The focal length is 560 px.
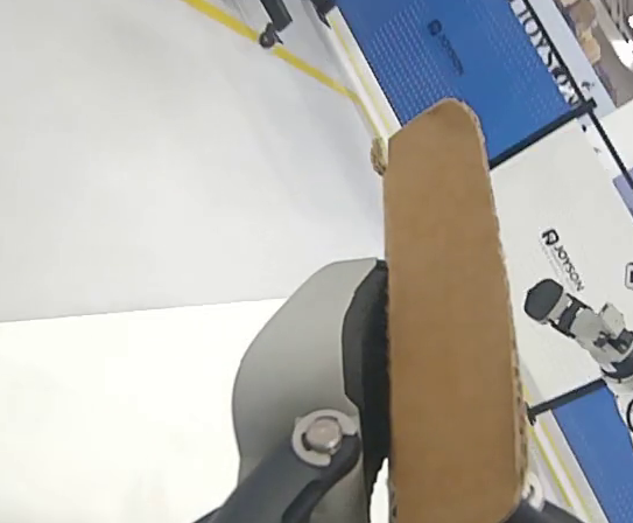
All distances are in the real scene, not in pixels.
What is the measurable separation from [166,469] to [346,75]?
11.974 ft

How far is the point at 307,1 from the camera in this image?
3.87 m

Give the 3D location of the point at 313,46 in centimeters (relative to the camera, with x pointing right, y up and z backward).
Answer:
(-1.5, 126.3, -342.1)

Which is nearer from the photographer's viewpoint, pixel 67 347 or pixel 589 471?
pixel 67 347

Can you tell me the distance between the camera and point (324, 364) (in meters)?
0.10

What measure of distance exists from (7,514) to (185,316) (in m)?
0.19

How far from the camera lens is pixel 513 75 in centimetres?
329.2

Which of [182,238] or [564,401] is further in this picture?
[564,401]

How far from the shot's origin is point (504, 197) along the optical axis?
3335 mm

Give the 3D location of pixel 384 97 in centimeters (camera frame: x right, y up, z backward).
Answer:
(44.9, 107.8, -375.6)

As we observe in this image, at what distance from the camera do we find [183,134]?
1797 millimetres

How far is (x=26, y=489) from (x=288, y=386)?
0.800ft

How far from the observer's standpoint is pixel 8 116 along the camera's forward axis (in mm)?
1285

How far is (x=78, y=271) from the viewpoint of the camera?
1.21 meters

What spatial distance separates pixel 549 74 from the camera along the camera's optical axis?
3169mm

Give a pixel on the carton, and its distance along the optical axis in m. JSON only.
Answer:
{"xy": [442, 266], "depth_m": 0.105}

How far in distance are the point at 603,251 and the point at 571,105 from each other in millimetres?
856

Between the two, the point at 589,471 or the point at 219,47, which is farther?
the point at 589,471
